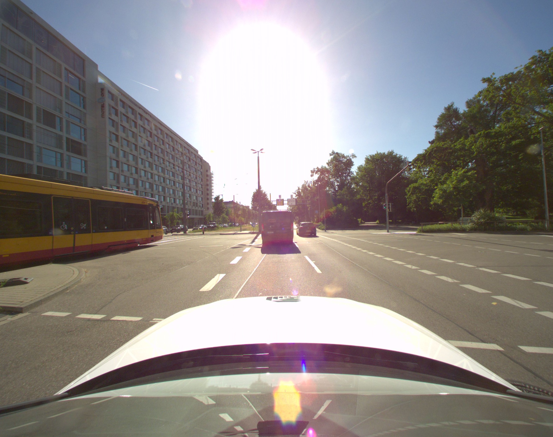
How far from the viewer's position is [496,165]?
1246 inches

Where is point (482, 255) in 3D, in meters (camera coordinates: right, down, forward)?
(7.69, 1.43, 7.88)

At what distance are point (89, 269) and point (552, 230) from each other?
2909 cm

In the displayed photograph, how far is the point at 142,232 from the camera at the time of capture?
42.5 ft

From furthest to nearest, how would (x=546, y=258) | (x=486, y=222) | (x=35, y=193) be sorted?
(x=486, y=222) → (x=35, y=193) → (x=546, y=258)

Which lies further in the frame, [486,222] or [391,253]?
[486,222]

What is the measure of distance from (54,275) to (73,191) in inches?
204

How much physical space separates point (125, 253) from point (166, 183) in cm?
6067

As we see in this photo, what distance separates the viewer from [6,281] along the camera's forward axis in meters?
4.82

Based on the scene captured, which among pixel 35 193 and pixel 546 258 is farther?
pixel 35 193

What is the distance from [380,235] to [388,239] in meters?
4.05

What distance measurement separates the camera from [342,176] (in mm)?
50684

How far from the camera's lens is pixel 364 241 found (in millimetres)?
13937

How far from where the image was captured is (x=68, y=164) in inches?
1452

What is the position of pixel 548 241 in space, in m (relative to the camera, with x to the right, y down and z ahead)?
(13.92, 1.25, 10.75)

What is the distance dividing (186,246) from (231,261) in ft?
22.3

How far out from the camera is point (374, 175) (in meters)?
50.4

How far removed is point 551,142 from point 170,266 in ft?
101

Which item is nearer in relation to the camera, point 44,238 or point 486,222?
point 44,238

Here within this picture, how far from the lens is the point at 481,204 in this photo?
26.4 metres

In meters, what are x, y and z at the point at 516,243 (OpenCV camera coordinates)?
(11.83, 1.32, 10.36)

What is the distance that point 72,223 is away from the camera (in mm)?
8805

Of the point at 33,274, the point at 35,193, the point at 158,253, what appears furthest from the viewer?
the point at 158,253
